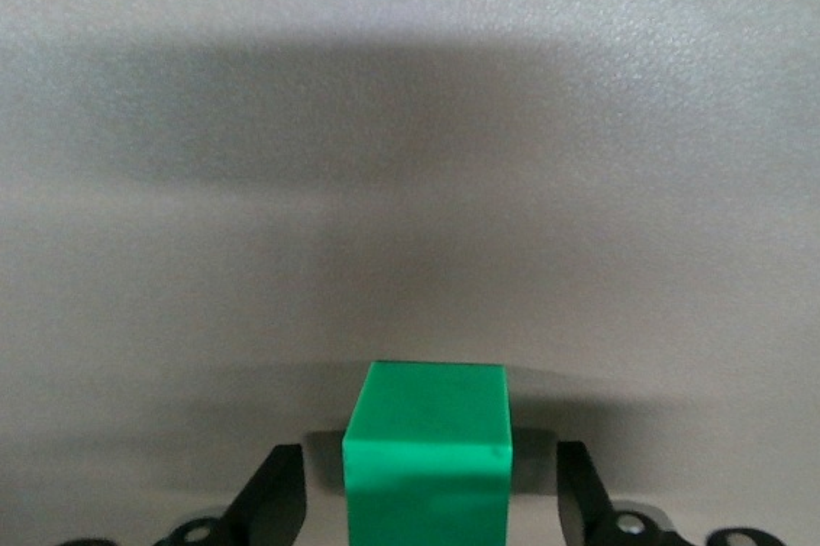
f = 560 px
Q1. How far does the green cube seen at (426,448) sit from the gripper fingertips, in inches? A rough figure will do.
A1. The green cube seen at (426,448) is 2 in away.

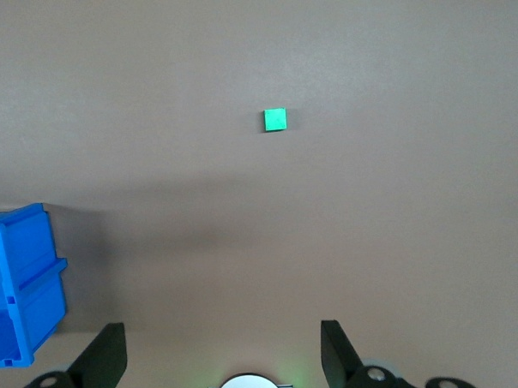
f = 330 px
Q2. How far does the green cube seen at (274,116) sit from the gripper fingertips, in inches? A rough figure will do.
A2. The green cube seen at (274,116) is 18 in away.

